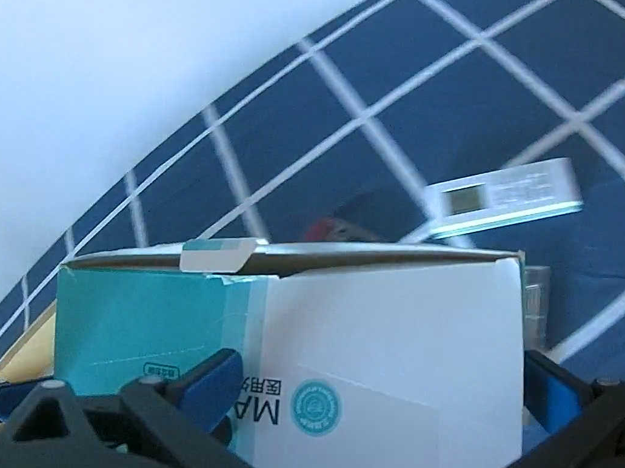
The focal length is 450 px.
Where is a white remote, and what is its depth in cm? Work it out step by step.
Location: (541, 189)
Edges: (431, 211), (575, 182)
Span in the image = sqrt((575 - 431)^2 + (211 - 182)^2) = 147 px
Real span: about 12.0 cm
Distance from the camera = focal length * real span / span in the image = 450 * 12.0 / 147 = 36.7 cm
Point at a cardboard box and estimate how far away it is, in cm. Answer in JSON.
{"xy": [383, 358], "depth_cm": 12.6}
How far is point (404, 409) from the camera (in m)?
0.121
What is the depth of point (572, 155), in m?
0.358
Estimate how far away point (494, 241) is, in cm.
35.7
